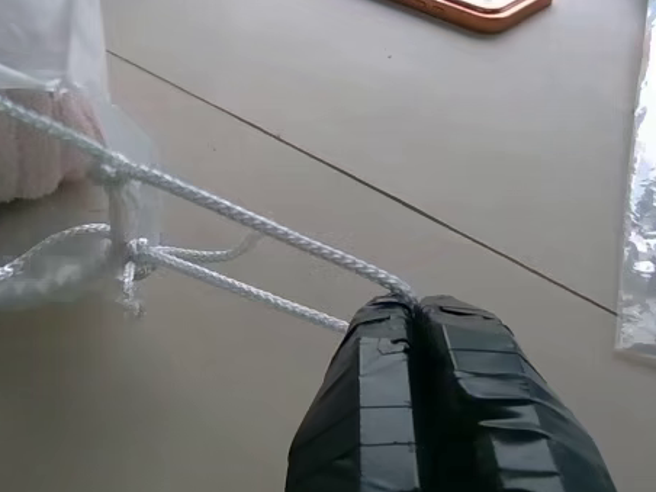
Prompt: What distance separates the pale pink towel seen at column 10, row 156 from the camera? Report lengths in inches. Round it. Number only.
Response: 6

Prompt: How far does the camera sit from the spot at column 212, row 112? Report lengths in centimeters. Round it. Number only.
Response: 23

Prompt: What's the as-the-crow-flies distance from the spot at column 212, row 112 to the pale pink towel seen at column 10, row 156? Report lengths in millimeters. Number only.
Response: 85

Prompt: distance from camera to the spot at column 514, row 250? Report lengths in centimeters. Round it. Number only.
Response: 18

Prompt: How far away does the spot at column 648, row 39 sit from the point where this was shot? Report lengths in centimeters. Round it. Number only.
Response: 26

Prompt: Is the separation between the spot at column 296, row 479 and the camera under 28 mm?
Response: No

